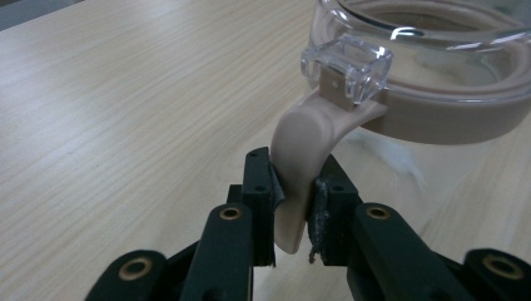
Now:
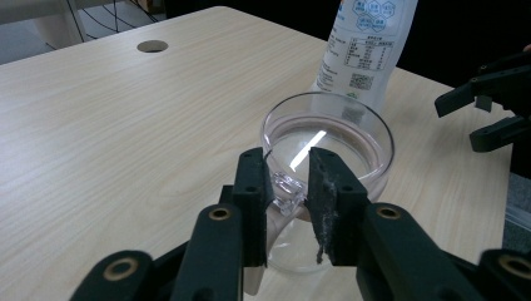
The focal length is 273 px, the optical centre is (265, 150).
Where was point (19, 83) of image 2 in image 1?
[52, 38]
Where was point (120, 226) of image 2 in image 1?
[188, 209]
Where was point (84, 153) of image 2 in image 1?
[131, 115]
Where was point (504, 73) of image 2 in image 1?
out of view
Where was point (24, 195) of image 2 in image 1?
[67, 169]
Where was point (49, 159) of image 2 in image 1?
[92, 124]
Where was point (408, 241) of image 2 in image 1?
on the gripper
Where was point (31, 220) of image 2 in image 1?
[79, 201]
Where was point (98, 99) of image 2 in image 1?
[140, 50]
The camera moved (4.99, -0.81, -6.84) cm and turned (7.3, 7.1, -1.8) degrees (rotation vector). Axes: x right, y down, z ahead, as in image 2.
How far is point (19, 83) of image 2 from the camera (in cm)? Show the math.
In image 1: (52, 38)
Lens distortion: small
Without the rotation = (52, 38) rotated by (-7.3, -7.1, 1.8) degrees = (7, 59)
Parallax in y = 59 − 83 = -24 px
Pixels from centre = 59 − 150 = -91 px
Depth = (focal length × move down − pixels from centre × move ahead) ÷ parallax = (273 × (-0.81) − (-91) × (-6.84)) ÷ (-24) = (-221.13 − 622.44) ÷ (-24) = -843.57 ÷ (-24) = 35.1 cm
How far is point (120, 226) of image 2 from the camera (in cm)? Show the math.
In image 1: (188, 209)
Lens distortion: small
Without the rotation = (188, 209) rotated by (-7.3, -7.1, 1.8) degrees = (144, 247)
Parallax in x = 144 − 120 = 24 px
Pixels from centre = 144 − 265 = -121 px
Depth = (focal length × move right − pixels from centre × move ahead) ÷ parallax = (273 × 4.99 − (-121) × (-6.84)) ÷ 24 = (1362.27 − 827.64) ÷ 24 = 534.63 ÷ 24 = 22.3 cm
